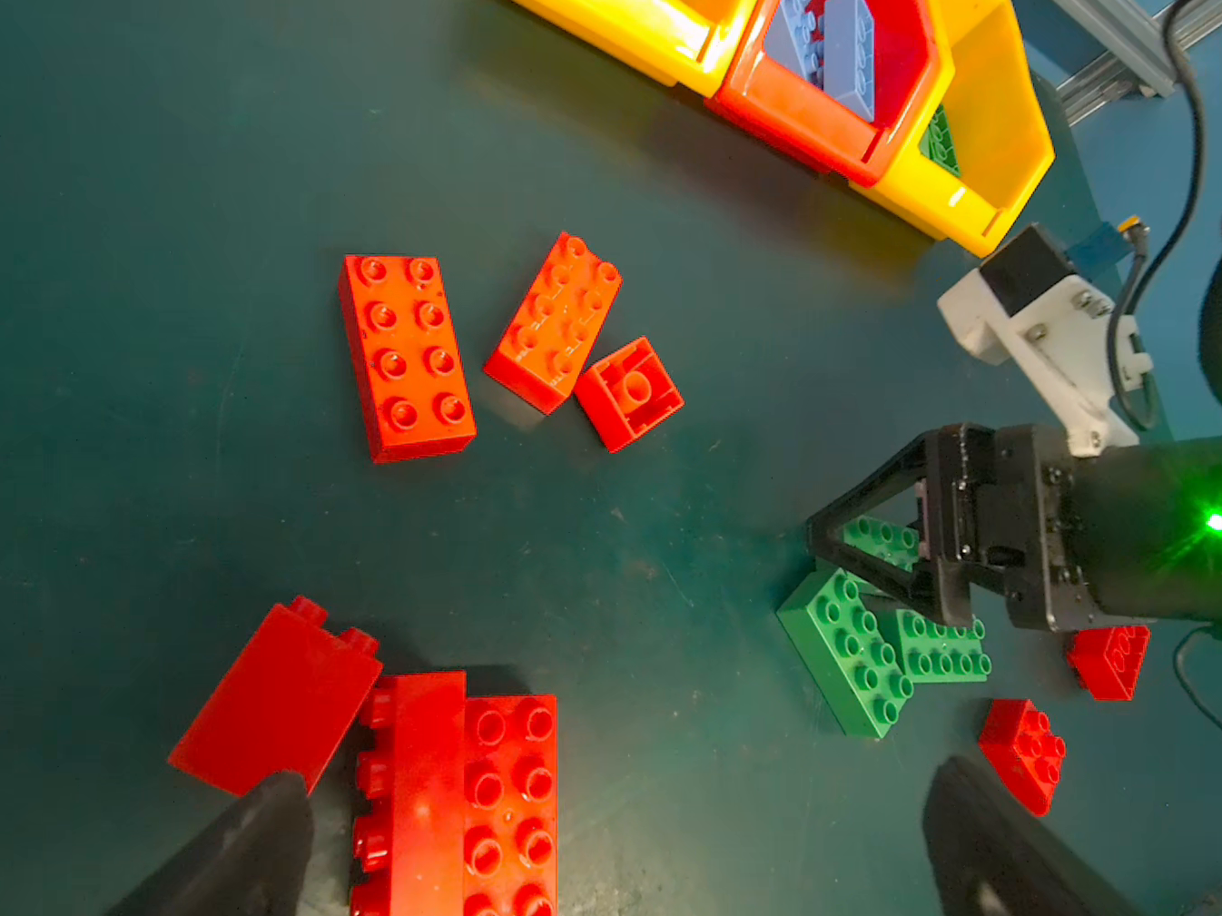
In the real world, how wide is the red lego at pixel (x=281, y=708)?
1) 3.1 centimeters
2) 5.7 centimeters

1

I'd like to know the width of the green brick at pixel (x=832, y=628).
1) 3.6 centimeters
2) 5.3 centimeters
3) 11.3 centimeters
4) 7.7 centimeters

1

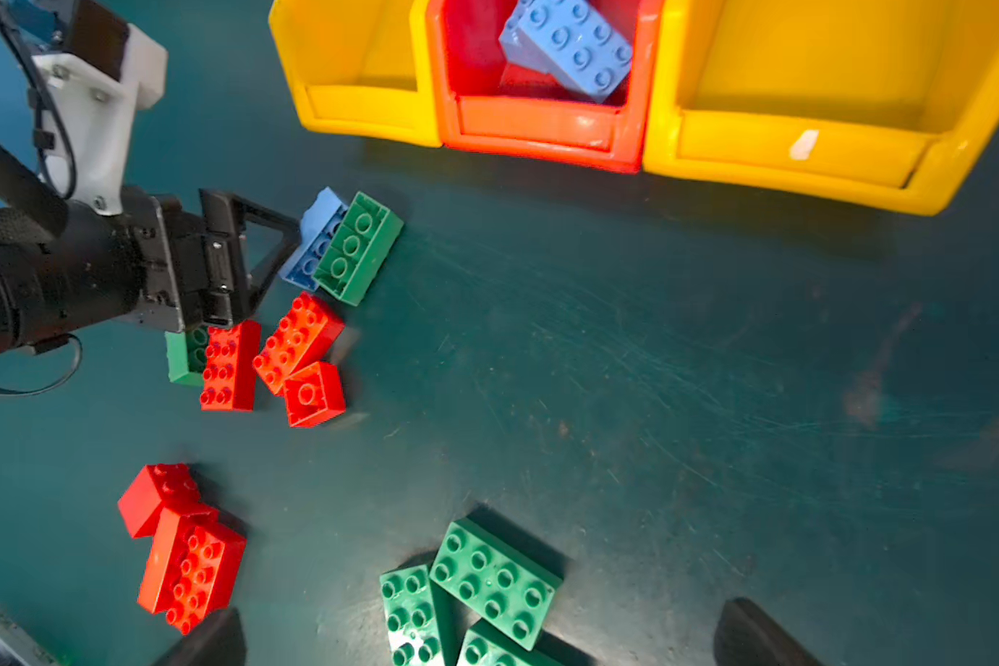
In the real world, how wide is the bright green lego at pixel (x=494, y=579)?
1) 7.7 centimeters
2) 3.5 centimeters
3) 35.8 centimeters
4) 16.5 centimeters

2

